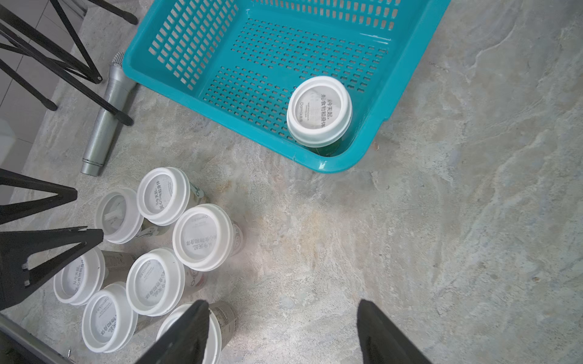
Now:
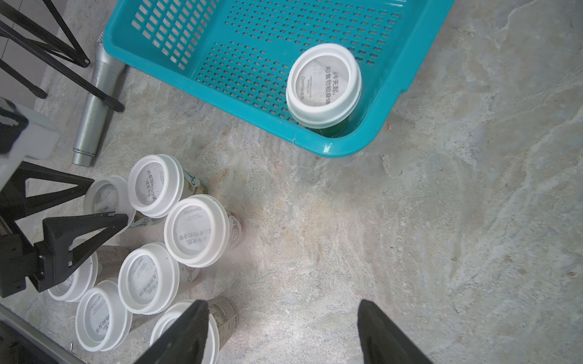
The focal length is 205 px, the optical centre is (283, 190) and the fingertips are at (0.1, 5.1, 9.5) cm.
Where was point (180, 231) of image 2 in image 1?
[187, 237]
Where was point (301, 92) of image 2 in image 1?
[300, 116]
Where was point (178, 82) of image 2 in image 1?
[187, 101]
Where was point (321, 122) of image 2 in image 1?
[317, 142]
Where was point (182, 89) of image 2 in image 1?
[190, 107]
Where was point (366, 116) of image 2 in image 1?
[356, 138]
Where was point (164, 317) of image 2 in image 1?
[168, 319]
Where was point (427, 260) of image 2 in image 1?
[412, 266]
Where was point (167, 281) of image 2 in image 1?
[173, 284]
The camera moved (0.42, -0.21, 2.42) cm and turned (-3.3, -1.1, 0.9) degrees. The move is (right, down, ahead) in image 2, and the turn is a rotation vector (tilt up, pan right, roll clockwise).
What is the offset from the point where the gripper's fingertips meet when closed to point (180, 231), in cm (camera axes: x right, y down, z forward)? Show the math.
Match in image 1: (187, 237)
Lens distortion: small
Corrected for the turn = (187, 237) rotated by (3.3, 1.1, -0.9) degrees = (193, 226)
Disparity in x = 193 - 180 = 13 px
Pixels from centre = 193 - 283 = -90 px
Depth = (focal length * move right - pixels from centre * move ahead) / disparity = (205 * 0.42 - (-90) * 2.42) / 13 = (86.1 - (-217.8)) / 13 = 303.9 / 13 = 23.4 cm
Right of the camera ≈ -11.7 cm
Down from the camera ≈ 4.3 cm
From the fingertips = (right, down, depth) - fingertips = (-11.7, 4.3, 23.4) - (0.1, 5.1, 9.5) = (-11.8, -0.8, 13.9) cm
Would closing now pinch that exact spot? no
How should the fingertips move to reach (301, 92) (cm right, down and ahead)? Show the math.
Match in image 1: (300, 116)
Lens distortion: small, but non-square pixels can throw off triangulation
Depth ≈ 19.7 cm
Right of the camera ≈ 1.7 cm
Down from the camera ≈ -8.8 cm
From the fingertips = (right, down, depth) - fingertips = (1.7, -8.8, 19.7) - (0.1, 5.1, 9.5) = (1.6, -13.9, 10.2) cm
Would closing now pinch that exact spot? no
